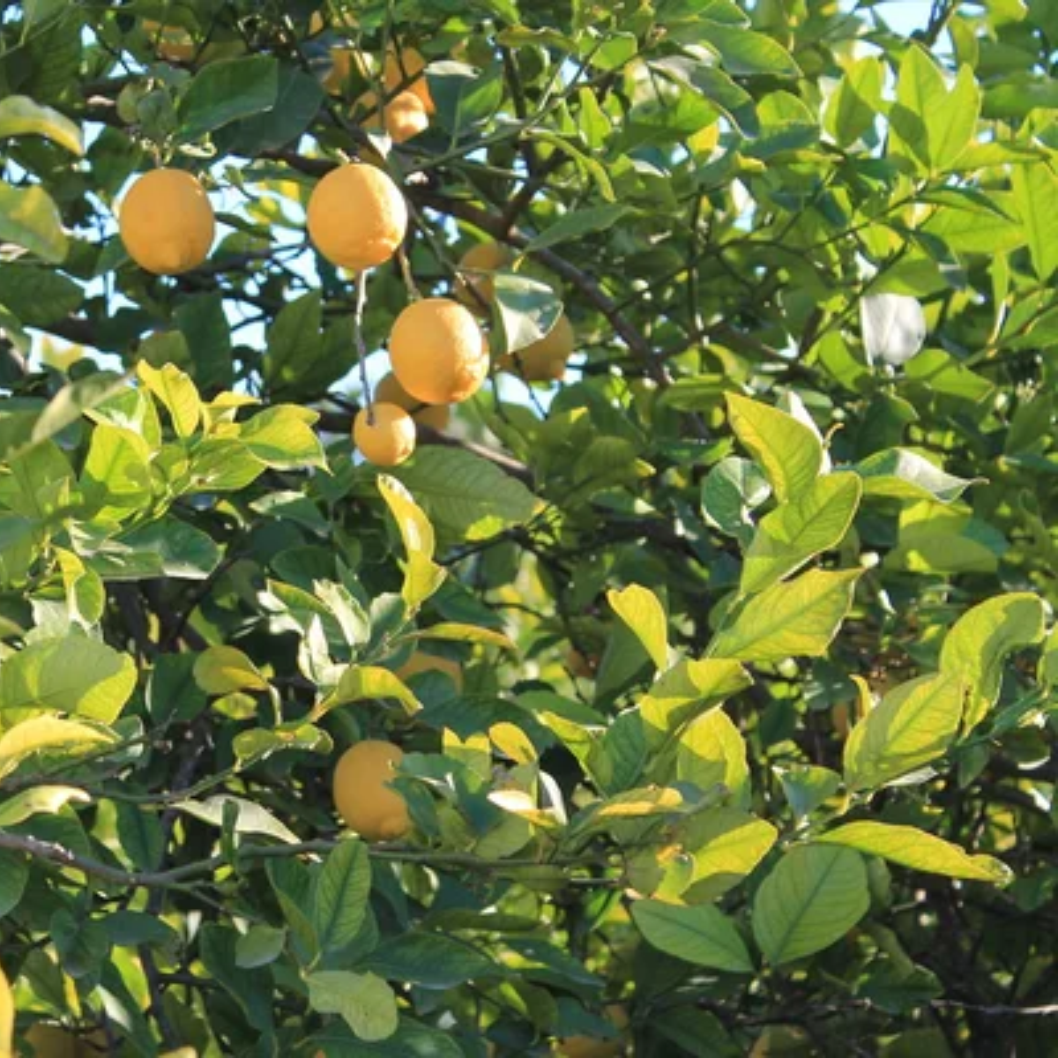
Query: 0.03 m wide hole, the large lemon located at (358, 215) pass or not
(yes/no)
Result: No.
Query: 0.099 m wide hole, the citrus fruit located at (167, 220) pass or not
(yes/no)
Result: Yes.
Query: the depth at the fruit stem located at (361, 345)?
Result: Roughly 2.00 m.
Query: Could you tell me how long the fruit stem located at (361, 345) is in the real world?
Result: Roughly 0.10 m.
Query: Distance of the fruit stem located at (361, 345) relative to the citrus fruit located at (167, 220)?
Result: Roughly 0.20 m.
